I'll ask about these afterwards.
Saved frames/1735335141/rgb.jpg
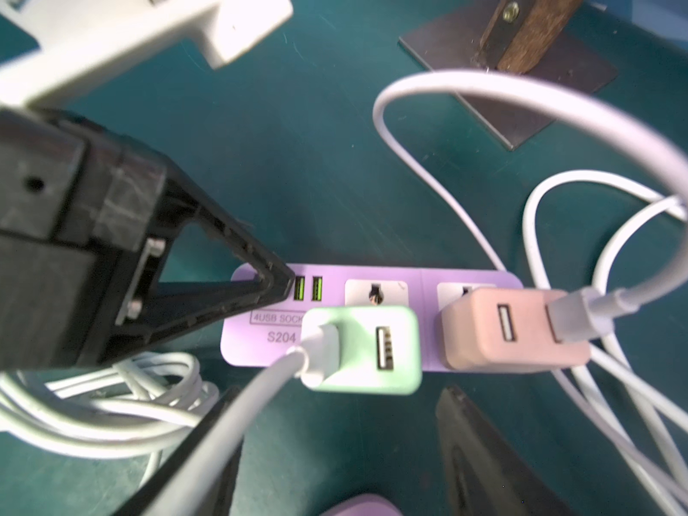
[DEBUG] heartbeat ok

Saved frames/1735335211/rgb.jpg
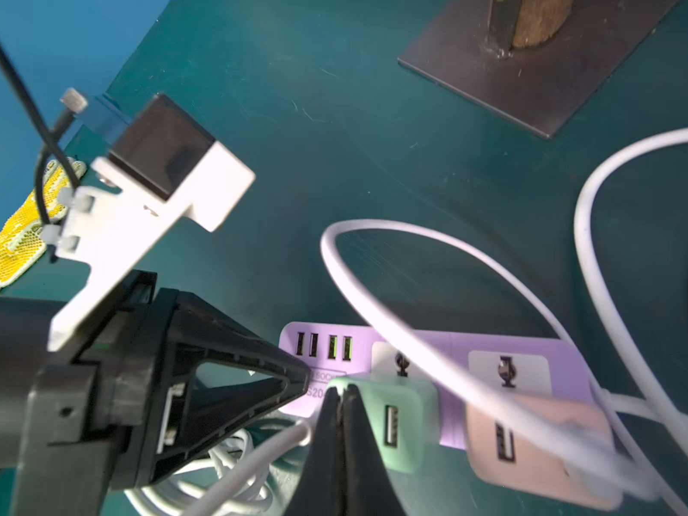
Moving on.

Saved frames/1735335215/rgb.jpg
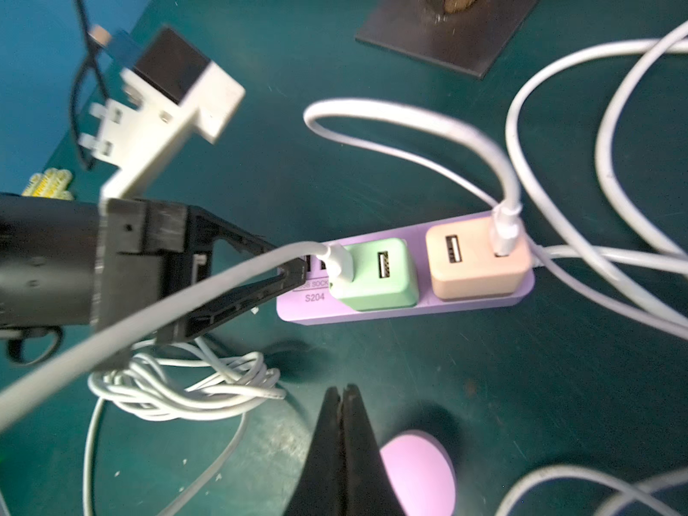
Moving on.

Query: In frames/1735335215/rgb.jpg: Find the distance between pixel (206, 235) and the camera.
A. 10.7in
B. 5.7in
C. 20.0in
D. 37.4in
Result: B
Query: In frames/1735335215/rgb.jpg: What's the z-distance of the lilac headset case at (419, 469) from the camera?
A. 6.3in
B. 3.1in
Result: A
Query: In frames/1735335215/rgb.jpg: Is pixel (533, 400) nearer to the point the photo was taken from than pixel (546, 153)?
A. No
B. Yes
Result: B
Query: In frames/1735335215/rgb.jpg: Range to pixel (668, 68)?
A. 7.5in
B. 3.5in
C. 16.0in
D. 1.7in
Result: A
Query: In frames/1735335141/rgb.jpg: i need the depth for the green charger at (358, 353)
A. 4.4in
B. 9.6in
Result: A
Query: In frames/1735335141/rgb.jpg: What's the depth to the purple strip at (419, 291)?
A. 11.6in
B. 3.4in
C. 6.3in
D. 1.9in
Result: C
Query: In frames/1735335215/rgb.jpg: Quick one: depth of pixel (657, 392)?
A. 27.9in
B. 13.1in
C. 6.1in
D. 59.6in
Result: C
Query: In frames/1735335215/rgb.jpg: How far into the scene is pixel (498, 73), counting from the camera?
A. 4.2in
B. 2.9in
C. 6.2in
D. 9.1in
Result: D
